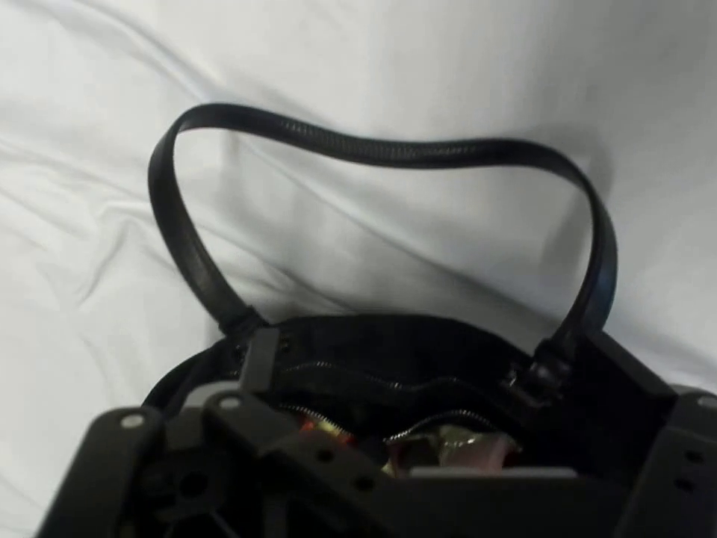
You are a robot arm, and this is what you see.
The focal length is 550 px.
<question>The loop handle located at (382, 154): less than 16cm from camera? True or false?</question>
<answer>False</answer>
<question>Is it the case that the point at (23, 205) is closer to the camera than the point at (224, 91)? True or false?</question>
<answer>False</answer>
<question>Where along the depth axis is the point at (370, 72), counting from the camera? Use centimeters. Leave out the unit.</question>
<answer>29.2</answer>
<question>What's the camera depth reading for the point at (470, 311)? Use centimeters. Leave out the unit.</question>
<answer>32.4</answer>
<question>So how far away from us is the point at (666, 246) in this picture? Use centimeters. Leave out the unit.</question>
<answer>29.2</answer>
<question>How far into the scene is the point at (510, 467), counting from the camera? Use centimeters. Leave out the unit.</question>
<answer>27.5</answer>
